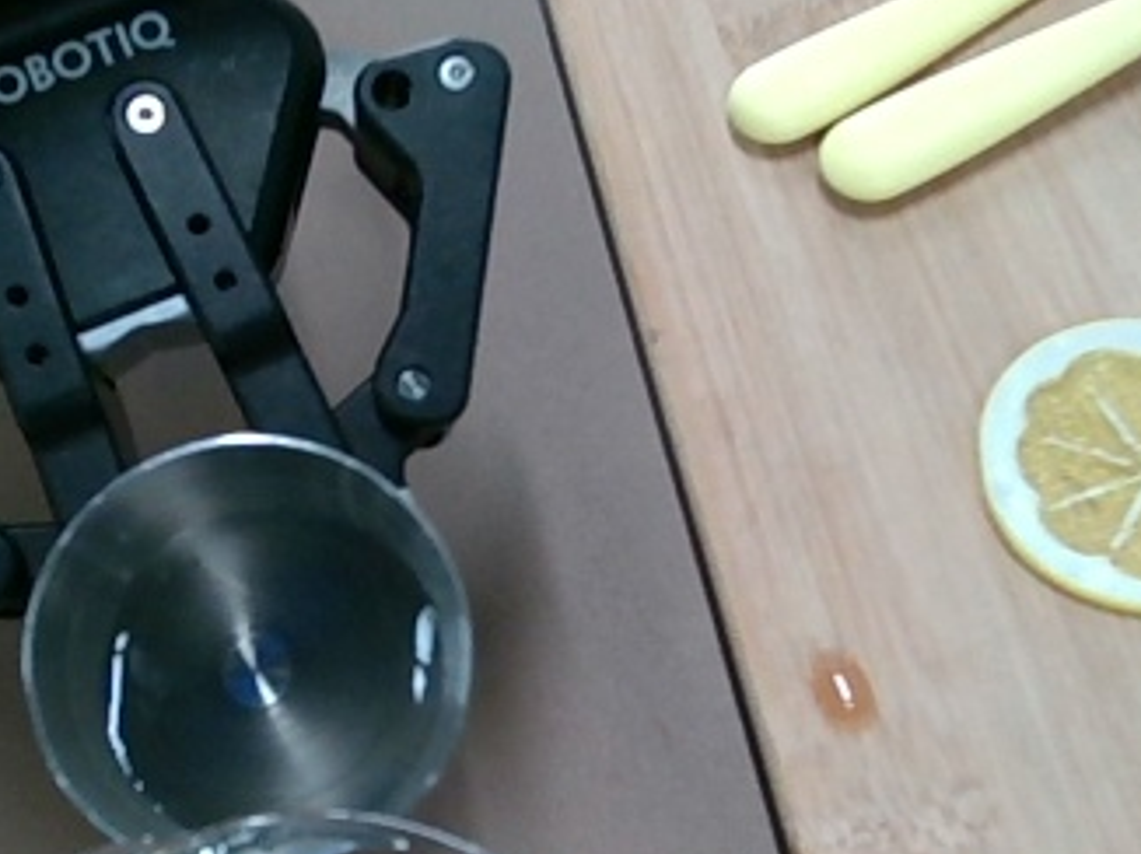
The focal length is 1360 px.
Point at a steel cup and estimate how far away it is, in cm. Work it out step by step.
Location: (246, 645)
Edges: (23, 651), (466, 610)
Size in pixels = √((466 − 23)² + (651 − 610)²) = 445 px
Actual size ≈ 5.2 cm
Distance from the camera = focal length × actual size ÷ size in pixels = 1360 × 5.2 ÷ 445 = 15.9 cm
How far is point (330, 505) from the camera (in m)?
0.163
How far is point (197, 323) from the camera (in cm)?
20.1
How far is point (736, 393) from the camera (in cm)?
27.9
